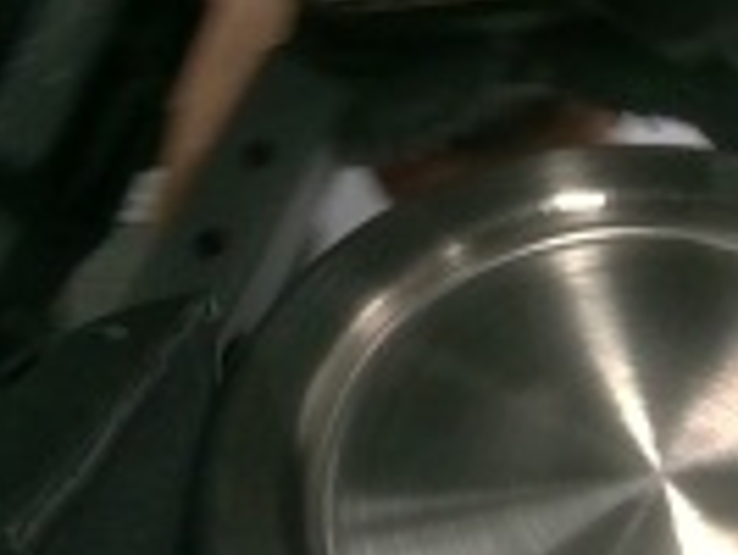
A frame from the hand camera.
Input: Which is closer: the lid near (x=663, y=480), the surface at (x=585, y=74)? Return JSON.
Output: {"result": "lid near (x=663, y=480)"}
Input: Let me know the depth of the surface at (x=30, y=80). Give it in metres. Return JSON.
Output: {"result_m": 0.12}
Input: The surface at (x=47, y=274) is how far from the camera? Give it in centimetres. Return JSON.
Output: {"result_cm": 13}
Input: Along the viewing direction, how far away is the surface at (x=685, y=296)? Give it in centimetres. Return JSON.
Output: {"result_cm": 8}
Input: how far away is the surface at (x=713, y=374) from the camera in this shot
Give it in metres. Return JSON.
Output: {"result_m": 0.08}
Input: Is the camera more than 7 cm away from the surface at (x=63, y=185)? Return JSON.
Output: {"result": true}
